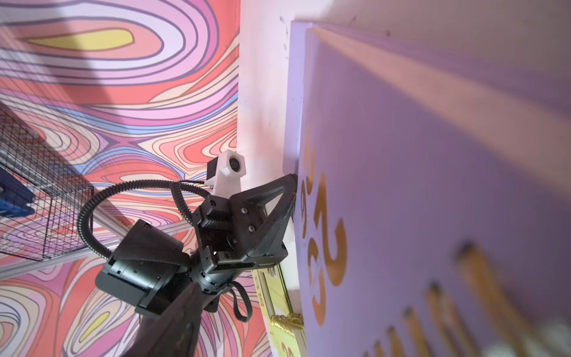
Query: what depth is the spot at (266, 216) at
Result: 23.4 cm
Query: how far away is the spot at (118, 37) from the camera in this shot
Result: 32.2 cm
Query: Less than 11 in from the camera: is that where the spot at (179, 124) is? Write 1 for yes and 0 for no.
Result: 0
